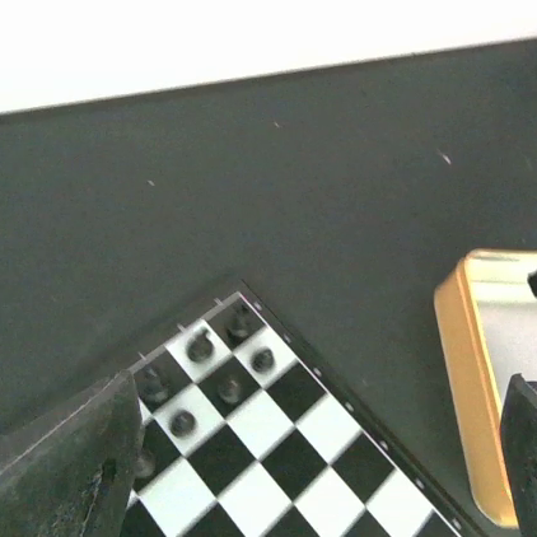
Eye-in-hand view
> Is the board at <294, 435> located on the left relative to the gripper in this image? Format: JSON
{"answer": true}
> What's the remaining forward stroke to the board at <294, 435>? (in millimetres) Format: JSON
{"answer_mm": 158}
